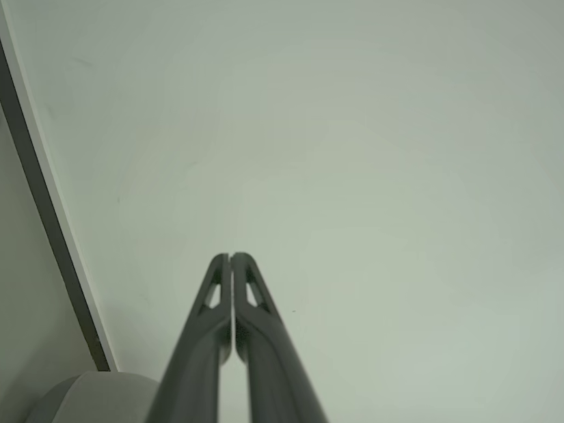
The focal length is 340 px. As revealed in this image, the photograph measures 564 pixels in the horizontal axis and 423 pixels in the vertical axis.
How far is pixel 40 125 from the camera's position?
24.34 inches

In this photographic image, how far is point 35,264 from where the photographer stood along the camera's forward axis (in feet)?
2.197

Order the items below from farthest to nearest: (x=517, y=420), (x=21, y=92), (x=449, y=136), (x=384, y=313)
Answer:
1. (x=517, y=420)
2. (x=384, y=313)
3. (x=449, y=136)
4. (x=21, y=92)

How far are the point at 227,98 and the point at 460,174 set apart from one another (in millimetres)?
502

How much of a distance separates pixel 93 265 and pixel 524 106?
0.981 metres

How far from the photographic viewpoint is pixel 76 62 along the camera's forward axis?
0.585 meters

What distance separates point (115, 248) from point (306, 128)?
516 millimetres

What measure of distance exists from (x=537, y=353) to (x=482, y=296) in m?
0.300

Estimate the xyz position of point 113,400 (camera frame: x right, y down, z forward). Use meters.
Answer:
(-0.334, 0.381, 0.594)

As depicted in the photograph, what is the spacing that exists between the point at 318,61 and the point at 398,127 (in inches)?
8.03

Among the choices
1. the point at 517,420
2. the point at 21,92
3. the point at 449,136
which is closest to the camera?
the point at 21,92

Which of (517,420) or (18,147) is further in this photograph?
(517,420)

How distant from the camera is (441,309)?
2.974ft

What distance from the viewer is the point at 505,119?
717mm

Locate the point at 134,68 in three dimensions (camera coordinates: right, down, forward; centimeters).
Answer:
(-27.5, -27.0, 60.3)

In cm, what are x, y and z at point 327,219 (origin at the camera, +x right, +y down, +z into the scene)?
(10.0, 1.9, 77.3)

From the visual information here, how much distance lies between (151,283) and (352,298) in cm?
51.2

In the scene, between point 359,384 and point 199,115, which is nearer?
point 199,115

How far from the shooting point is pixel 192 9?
57.8cm

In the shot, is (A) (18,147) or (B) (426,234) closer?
(A) (18,147)

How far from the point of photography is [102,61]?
59.0 cm

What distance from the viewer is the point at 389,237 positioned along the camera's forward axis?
0.805 meters

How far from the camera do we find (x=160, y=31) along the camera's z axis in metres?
0.585
